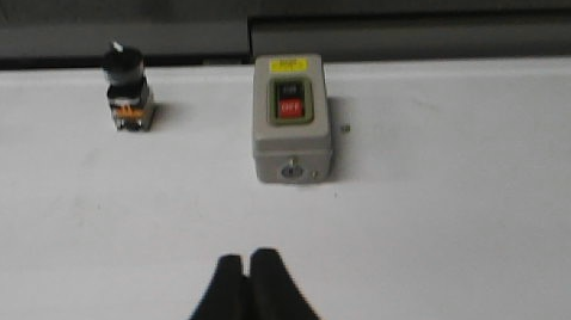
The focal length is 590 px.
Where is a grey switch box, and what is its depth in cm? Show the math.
Location: (290, 115)
Endpoints: (253, 118), (329, 118)
Apparent size = 329 - 253 = 76 px
Real size ≈ 5.6 cm
Distance = focal length * real size / apparent size = 590 * 5.6 / 76 = 43.5 cm
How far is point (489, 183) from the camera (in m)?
0.443
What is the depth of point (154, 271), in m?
0.406
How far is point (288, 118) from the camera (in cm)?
43.3
